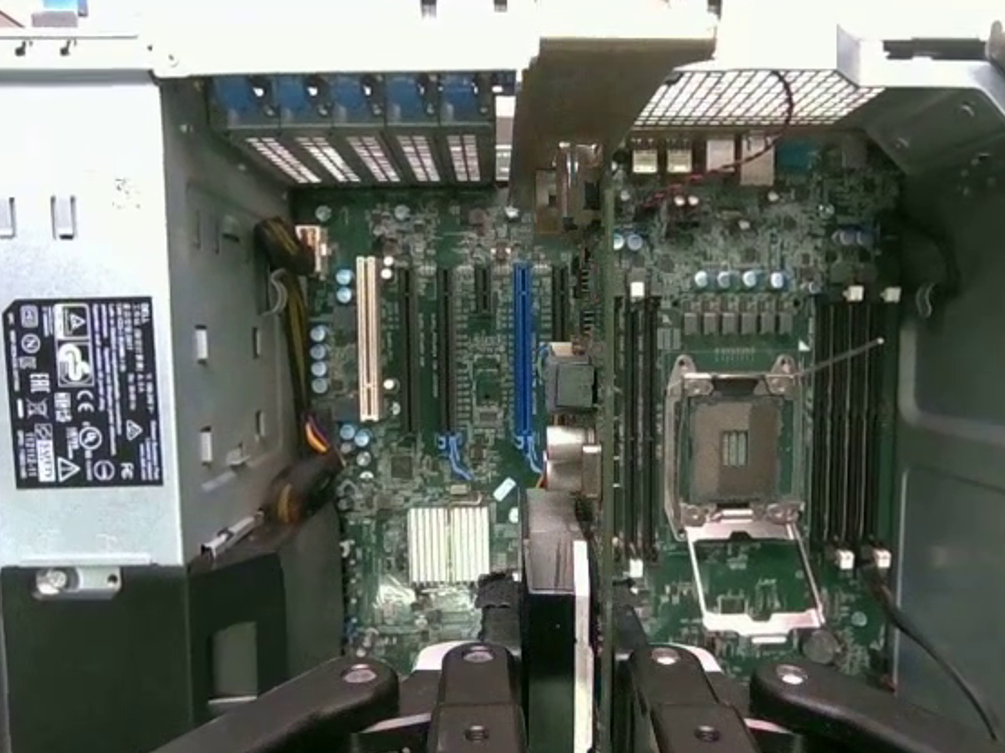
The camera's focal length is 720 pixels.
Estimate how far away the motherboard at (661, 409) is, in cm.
39.4
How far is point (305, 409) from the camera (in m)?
0.376
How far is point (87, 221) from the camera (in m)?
0.235
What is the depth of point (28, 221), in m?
0.235
